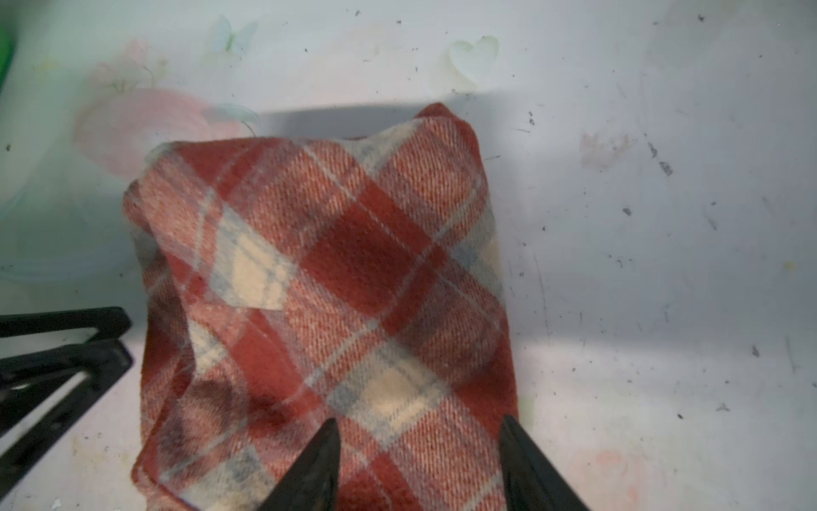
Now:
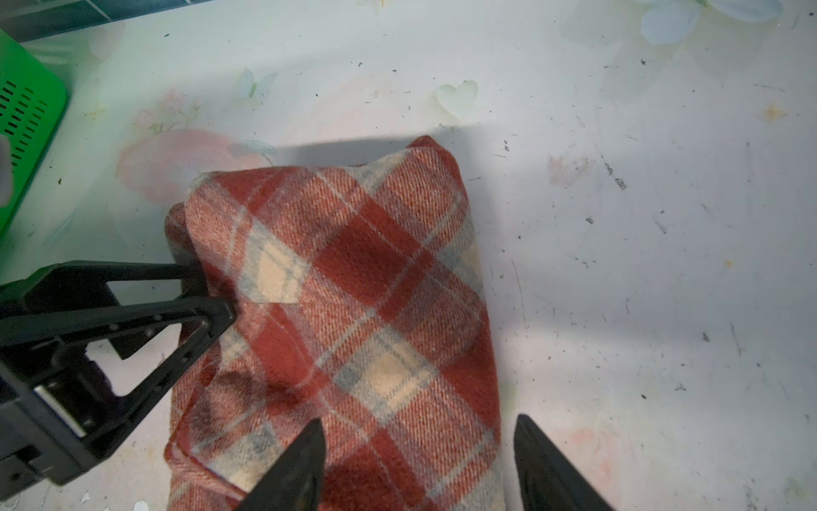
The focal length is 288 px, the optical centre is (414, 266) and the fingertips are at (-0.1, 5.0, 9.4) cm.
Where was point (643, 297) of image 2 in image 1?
[685, 302]
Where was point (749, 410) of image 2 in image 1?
[798, 435]
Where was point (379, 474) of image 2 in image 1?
[381, 505]
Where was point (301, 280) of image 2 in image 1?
[285, 284]
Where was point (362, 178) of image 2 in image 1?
[362, 155]
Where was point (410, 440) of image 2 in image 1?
[416, 467]
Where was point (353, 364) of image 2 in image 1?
[351, 382]
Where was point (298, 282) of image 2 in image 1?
[282, 285]
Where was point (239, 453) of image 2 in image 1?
[216, 482]
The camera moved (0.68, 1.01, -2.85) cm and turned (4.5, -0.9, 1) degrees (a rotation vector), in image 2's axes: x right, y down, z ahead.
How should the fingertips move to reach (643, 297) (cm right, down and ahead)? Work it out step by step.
Match in image 1: (685, 302)
Lens distortion: small
With the camera's turn undone = (685, 302) rotated by (-4.5, 0.9, -1) degrees = (698, 321)
Shift in x = 698 - 643 = 55 px
Pixels from centre = 698 - 414 = 284 px
Depth = (focal length × move right - pixels from centre × move ahead) / shift = (288 × 0.68 - 284 × (-2.85)) / 55 = (195.84 - (-809.4)) / 55 = 1005.24 / 55 = 18.3 cm
Right of the camera ≈ 14.5 cm
Down from the camera ≈ 1.8 cm
From the fingertips = (right, down, depth) - fingertips = (14.5, 1.8, 18.3) - (-0.1, 5.0, 9.4) = (14.6, -3.2, 8.9) cm
Between the fingers? no
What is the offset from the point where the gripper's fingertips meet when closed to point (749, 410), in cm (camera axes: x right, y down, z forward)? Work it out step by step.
Match in image 1: (798, 435)
Lens distortion: small
With the camera's turn undone = (798, 435) rotated by (-4.5, 0.9, -1) degrees = (835, 464)
Shift in x = 835 - 749 = 86 px
Pixels from centre = 835 - 414 = 421 px
Depth = (focal length × move right - pixels from centre × move ahead) / shift = (288 × 0.68 - 421 × (-2.85)) / 86 = (195.84 - (-1199.85)) / 86 = 1395.69 / 86 = 16.2 cm
Right of the camera ≈ 19.0 cm
Down from the camera ≈ 7.6 cm
From the fingertips = (right, down, depth) - fingertips = (19.0, 7.6, 16.2) - (-0.1, 5.0, 9.4) = (19.1, 2.6, 6.8) cm
Between the fingers? no
